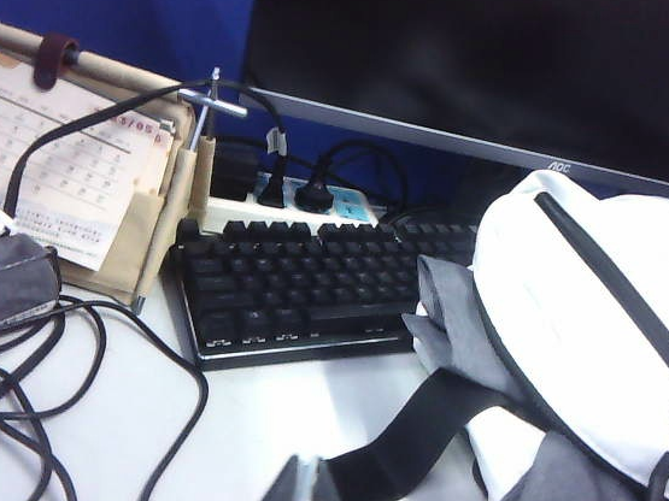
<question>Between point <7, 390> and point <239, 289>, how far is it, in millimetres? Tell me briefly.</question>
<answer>Best guess: 148mm.</answer>
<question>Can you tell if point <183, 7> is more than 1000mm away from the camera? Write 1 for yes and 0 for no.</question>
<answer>0</answer>
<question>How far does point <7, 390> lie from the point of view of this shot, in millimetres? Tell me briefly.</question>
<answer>It's about 305mm away.</answer>
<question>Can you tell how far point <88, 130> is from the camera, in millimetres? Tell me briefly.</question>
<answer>378mm.</answer>
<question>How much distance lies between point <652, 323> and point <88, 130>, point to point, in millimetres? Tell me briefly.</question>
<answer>Best guess: 367mm.</answer>
